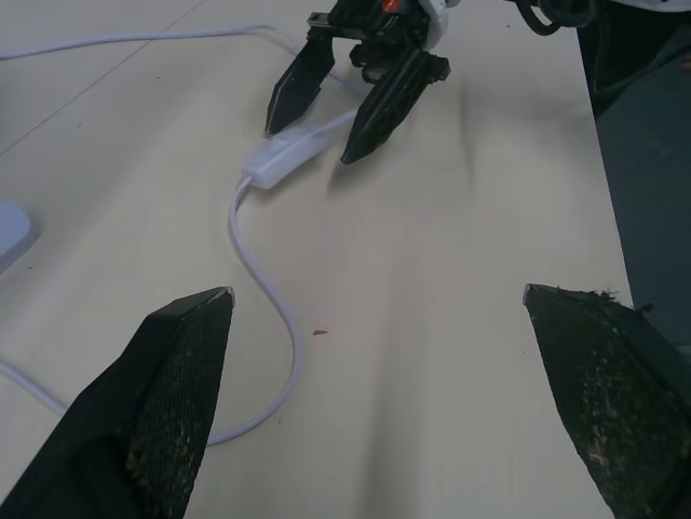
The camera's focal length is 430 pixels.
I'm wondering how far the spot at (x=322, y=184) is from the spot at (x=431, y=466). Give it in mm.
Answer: 175
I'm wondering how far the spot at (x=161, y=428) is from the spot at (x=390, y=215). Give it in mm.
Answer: 212
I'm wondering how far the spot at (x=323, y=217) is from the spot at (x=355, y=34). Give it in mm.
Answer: 113
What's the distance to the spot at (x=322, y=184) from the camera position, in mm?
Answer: 274
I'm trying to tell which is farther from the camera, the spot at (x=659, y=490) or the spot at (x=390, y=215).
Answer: spot at (x=390, y=215)
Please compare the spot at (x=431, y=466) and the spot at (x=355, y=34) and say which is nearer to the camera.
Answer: spot at (x=431, y=466)
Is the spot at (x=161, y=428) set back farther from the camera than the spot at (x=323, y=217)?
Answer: no
